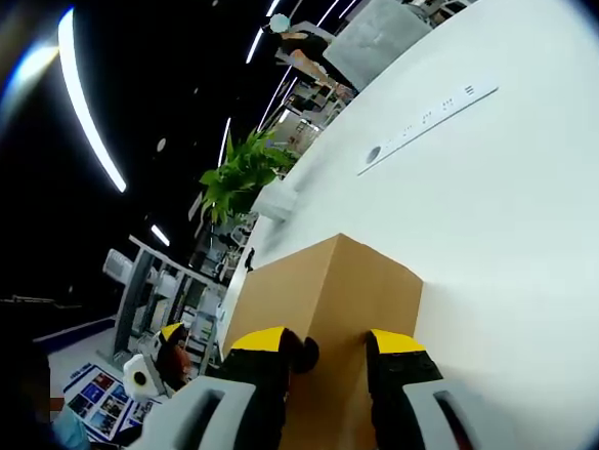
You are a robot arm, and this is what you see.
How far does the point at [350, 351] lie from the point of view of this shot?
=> 102 millimetres
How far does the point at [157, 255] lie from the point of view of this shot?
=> 1915 millimetres
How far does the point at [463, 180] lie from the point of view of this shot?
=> 161 millimetres
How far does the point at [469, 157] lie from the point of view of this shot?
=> 161 millimetres
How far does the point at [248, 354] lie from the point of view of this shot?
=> 81 millimetres
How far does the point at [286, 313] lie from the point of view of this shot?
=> 130 millimetres
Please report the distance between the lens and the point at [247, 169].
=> 672 millimetres
